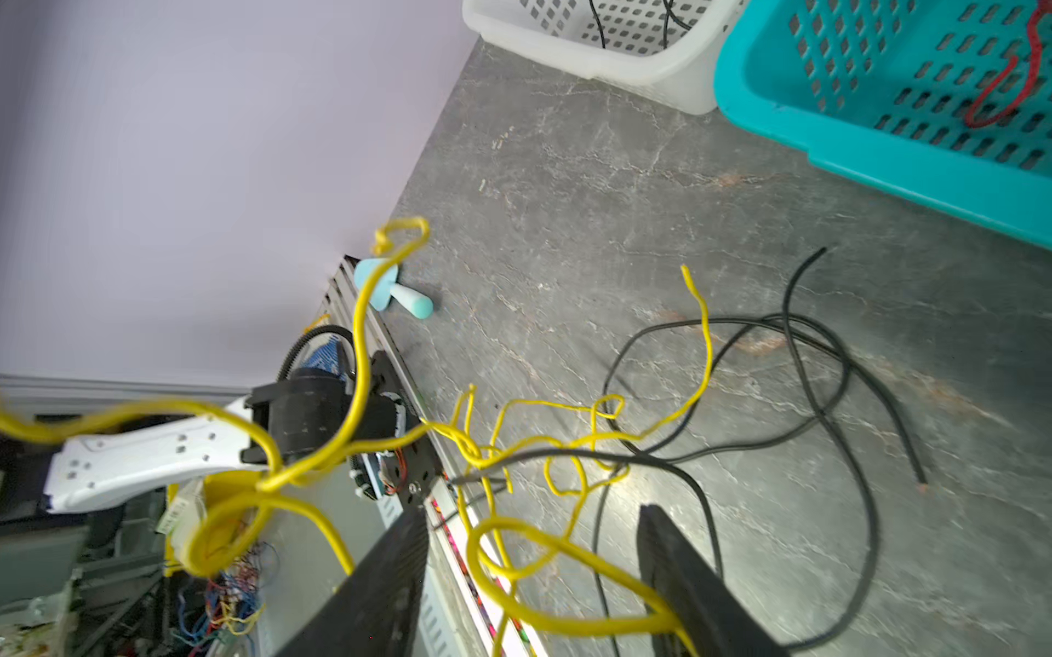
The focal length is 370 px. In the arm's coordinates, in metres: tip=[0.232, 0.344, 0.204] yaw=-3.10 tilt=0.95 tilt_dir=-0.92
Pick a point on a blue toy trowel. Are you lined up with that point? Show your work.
Blue toy trowel: pixel (418, 304)
Where the gripper would land, going straight down: (711, 462)
Offset right in the picture ~ -0.295 m
Offset up in the picture ~ 0.148 m
Picture right, in the arm's axes = (cos(yaw), sin(yaw)) = (cos(-3.10), sin(-3.10)) = (-0.999, -0.042)
Picture up, in the arm's axes = (-sin(yaw), cos(yaw)) = (0.042, -0.999)
Move = offset right * picture right + offset up * picture up = -0.295 * (-0.999, -0.042) + 0.148 * (0.042, -0.999) = (0.301, -0.135) m
New position = tip + move = (0.232, 0.344) + (0.301, -0.135) = (0.533, 0.209) m
Distance to move = sqrt(0.301**2 + (-0.135)**2) = 0.330 m
Lined up (within 0.02 m)? 0.330 >= 0.02, so no
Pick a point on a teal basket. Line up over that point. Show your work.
Teal basket: pixel (856, 80)
Where the gripper would land, going straight down: (711, 462)
Offset right in the picture ~ 0.107 m
Offset up in the picture ~ 0.202 m
Picture right, in the arm's axes = (cos(yaw), sin(yaw)) = (cos(-3.10), sin(-3.10)) = (-0.999, -0.042)
Picture up, in the arm's axes = (-sin(yaw), cos(yaw)) = (0.042, -0.999)
Move = offset right * picture right + offset up * picture up = 0.107 * (-0.999, -0.042) + 0.202 * (0.042, -0.999) = (-0.098, -0.206) m
New position = tip + move = (0.232, 0.344) + (-0.098, -0.206) = (0.134, 0.138) m
Distance to move = sqrt((-0.098)**2 + (-0.206)**2) = 0.228 m
Lined up already (within 0.02 m)? 0.228 >= 0.02, so no
